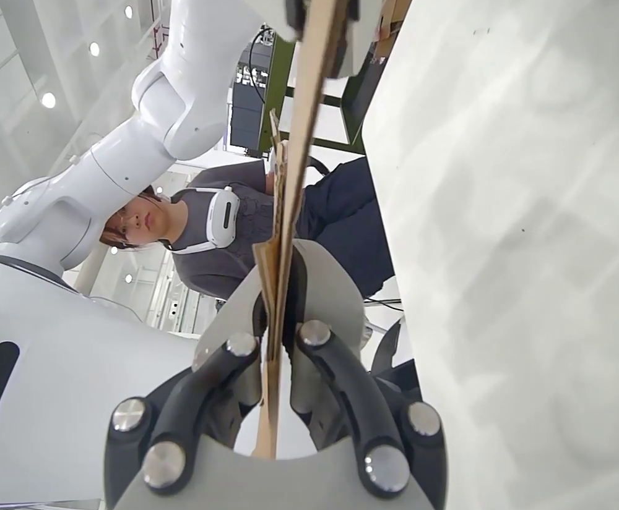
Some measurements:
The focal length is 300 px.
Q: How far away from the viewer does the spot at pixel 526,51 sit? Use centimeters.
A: 23.8 centimeters
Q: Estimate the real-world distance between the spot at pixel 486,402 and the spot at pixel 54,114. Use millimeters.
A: 6400 millimeters
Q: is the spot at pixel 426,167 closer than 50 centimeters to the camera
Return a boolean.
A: true
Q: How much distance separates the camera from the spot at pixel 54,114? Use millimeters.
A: 4322 millimeters
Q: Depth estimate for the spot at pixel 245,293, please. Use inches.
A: 4.1 inches
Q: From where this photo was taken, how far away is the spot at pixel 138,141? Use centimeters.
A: 40.7 centimeters
